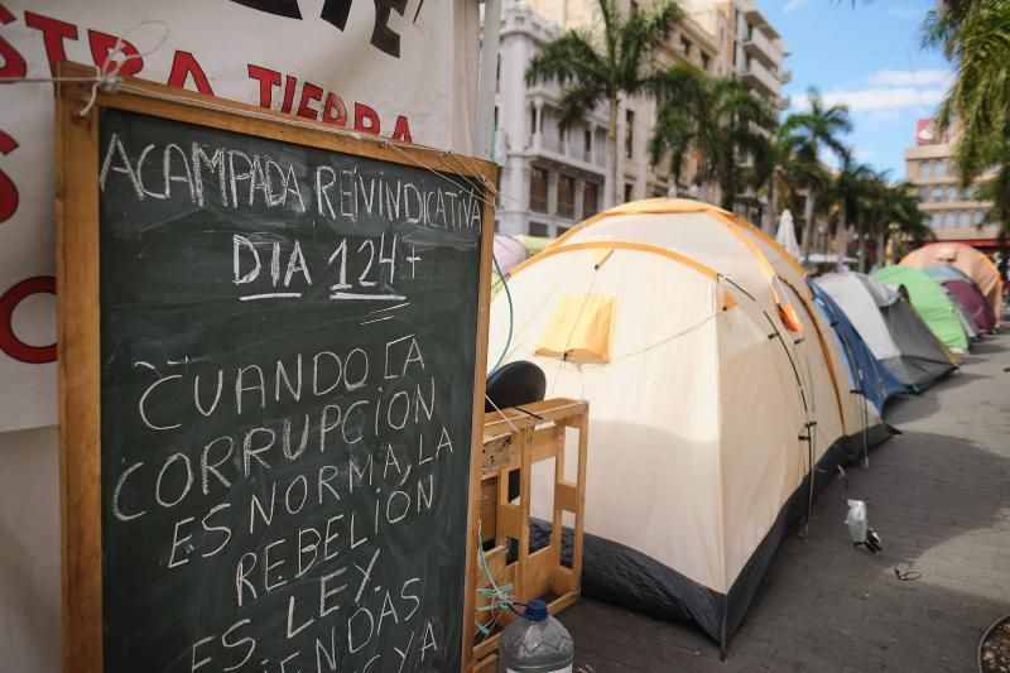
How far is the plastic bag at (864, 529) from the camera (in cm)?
447.3
